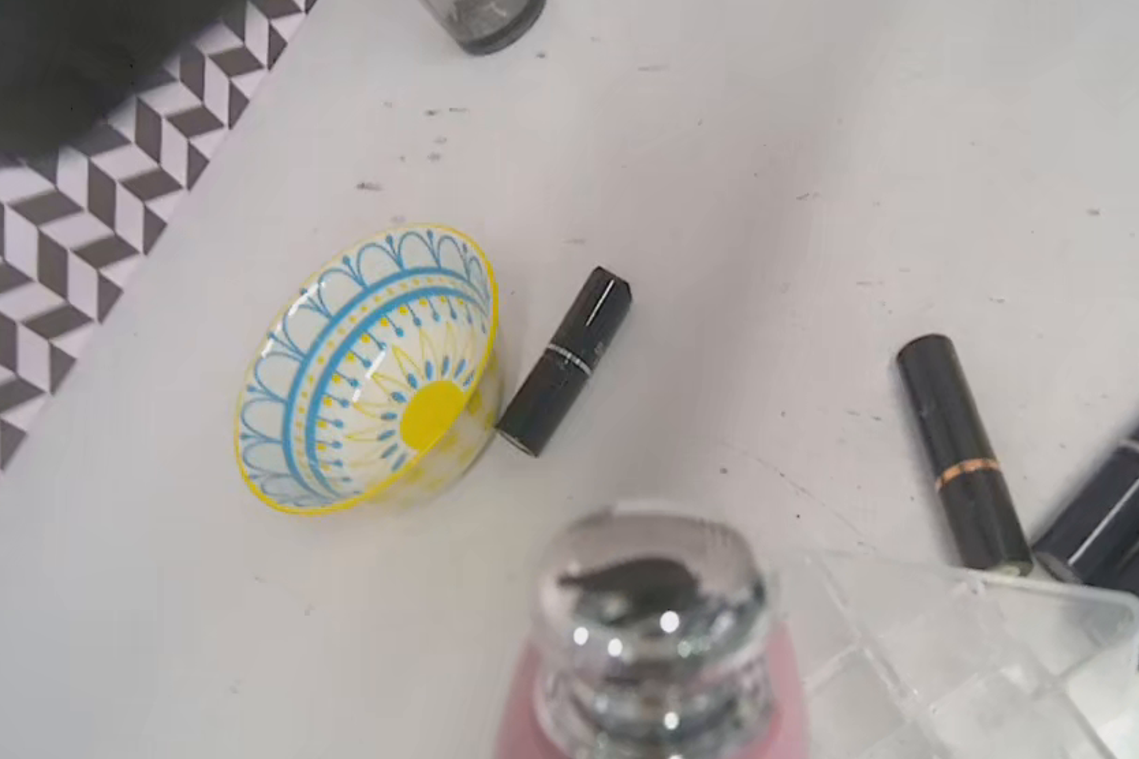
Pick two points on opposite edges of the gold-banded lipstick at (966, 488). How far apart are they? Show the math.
Actual size: about 7.3 cm
Edges: (912, 340), (997, 570)
Size in the image = sqrt((997 - 912)^2 + (570 - 340)^2) = 245 px
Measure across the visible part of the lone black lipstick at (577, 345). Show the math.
Actual size: about 7.4 cm
Edges: (515, 444), (620, 277)
Size in the image = sqrt((620 - 515)^2 + (444 - 277)^2) = 197 px
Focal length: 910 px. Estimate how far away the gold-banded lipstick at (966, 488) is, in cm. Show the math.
Depth = focal length * actual size / size in the image = 910 * 7.3 / 245 = 27.1 cm
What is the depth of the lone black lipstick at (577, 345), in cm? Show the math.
Depth = focal length * actual size / size in the image = 910 * 7.4 / 197 = 34.2 cm
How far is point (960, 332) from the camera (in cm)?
31.1
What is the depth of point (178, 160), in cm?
57.8
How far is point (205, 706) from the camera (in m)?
0.374
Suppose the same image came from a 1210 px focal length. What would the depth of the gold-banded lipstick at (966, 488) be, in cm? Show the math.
Depth = focal length * actual size / size in the image = 1210 * 7.3 / 245 = 36.1 cm
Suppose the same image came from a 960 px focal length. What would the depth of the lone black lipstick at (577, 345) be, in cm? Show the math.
Depth = focal length * actual size / size in the image = 960 * 7.4 / 197 = 36.1 cm
